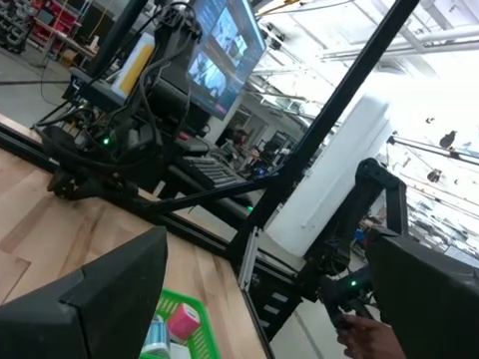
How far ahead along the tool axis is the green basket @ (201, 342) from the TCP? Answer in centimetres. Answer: 19
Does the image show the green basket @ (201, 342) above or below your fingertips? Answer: below
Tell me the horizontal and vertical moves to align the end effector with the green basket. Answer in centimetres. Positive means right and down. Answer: (-5, 25)
